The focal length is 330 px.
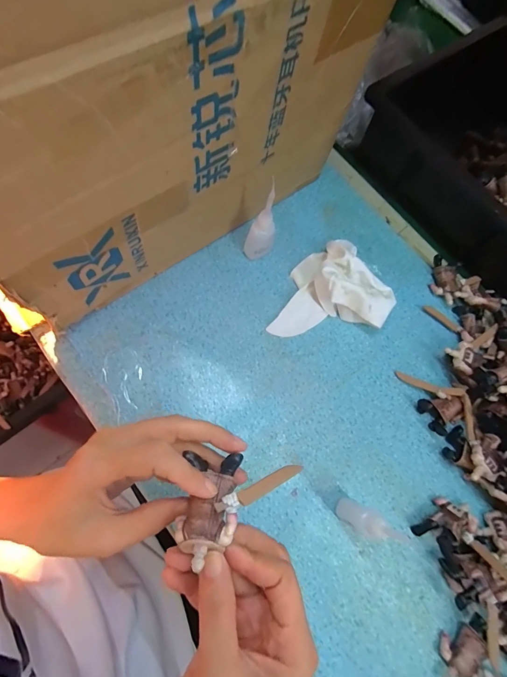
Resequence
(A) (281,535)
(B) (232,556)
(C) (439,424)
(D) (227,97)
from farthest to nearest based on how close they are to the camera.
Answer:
(C) (439,424), (A) (281,535), (D) (227,97), (B) (232,556)

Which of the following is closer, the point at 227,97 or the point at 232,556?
the point at 232,556

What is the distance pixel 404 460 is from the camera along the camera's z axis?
0.341 m

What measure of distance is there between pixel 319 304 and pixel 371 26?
24.1 cm

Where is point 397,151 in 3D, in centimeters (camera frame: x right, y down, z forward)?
(18.0, -23.3, 41.5)

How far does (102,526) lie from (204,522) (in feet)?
0.193

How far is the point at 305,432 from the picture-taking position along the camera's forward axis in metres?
0.338

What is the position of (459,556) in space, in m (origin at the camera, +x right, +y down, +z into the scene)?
(0.189, 0.200, 0.306)

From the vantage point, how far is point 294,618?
0.173 metres

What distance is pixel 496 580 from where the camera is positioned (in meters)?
0.288

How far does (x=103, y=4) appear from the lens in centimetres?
14.3

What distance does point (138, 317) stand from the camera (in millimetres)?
349

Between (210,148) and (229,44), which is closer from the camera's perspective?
(229,44)

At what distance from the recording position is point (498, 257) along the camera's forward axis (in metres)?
0.408

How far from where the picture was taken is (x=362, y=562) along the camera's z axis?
308 mm

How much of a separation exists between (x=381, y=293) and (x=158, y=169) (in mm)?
255

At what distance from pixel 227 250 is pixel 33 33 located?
26.0 centimetres

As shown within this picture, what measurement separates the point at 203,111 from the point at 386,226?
0.972 ft

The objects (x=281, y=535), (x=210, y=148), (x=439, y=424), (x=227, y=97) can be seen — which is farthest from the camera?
(x=439, y=424)

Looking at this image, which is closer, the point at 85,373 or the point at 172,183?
the point at 172,183

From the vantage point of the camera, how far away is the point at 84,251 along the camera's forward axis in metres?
0.251

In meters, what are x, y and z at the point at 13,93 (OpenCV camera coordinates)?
(-0.106, -0.108, 0.147)

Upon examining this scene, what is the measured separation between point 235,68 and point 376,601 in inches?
17.12
